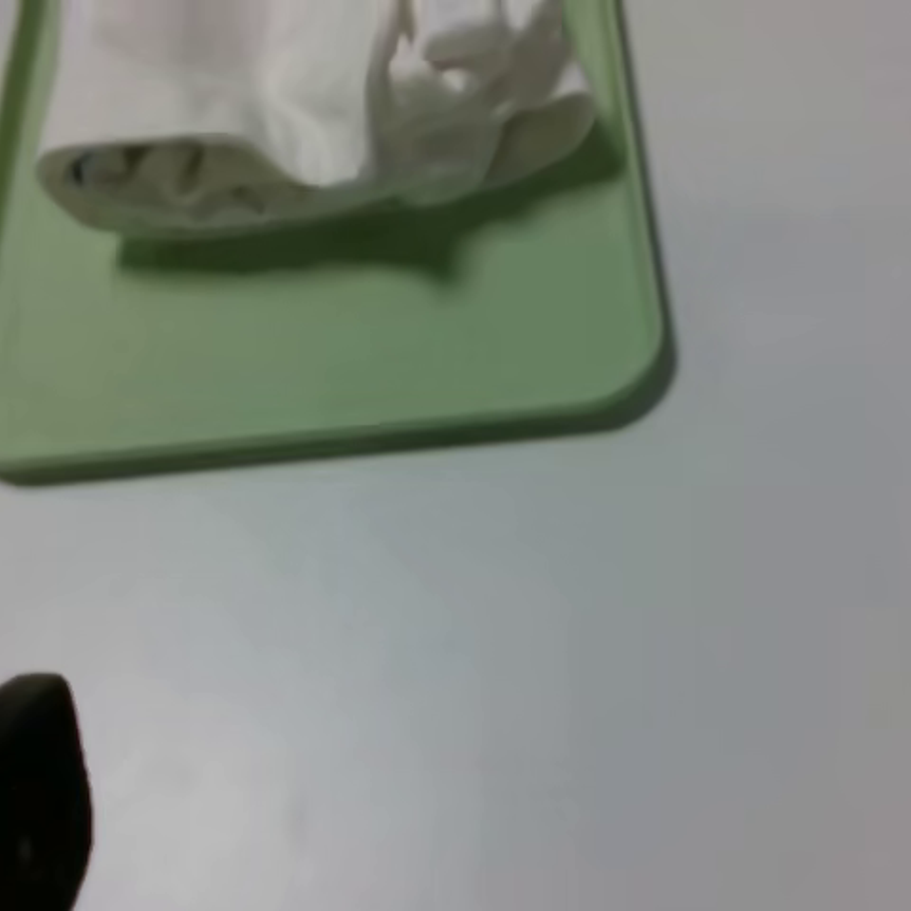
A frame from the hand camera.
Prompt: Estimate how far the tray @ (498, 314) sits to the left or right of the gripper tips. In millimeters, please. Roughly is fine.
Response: left: 7 mm

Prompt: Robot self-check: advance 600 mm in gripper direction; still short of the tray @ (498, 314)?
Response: no

